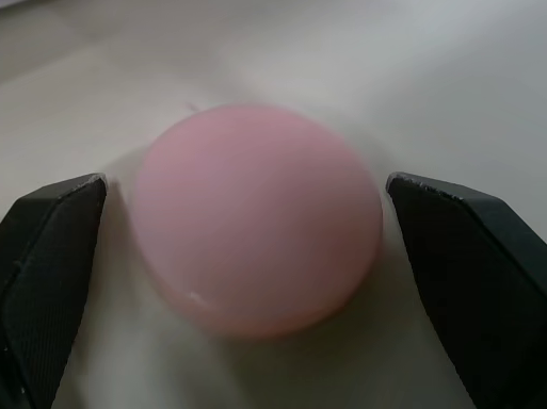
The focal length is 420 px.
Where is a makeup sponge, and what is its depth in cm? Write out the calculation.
Pixel: (258, 218)
Endpoints: (150, 270), (363, 164)
Size in pixels = √((363 - 150)² + (270 - 164)²) = 238 px
Real size ≈ 4.8 cm
Distance = focal length × real size / size in pixels = 420 × 4.8 / 238 = 8.5 cm
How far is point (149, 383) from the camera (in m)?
0.076
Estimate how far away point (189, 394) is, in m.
0.075
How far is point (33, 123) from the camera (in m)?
0.112
